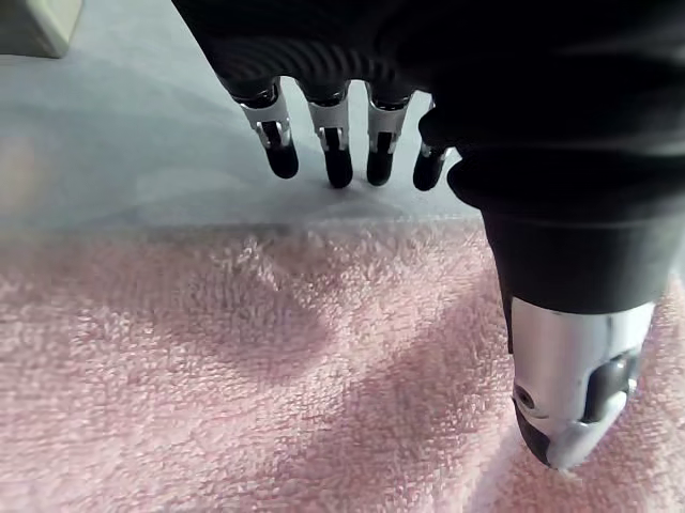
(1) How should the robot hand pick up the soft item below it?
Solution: Pinch a fold or an edge of the fabric between the thumb and fingers, then lift gently.
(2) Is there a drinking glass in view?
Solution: No, there is no drinking glass in view.
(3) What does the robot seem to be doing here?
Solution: It seems to be reaching down to handle or fold a towel.
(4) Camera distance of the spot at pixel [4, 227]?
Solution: Maybe 0.113 m.
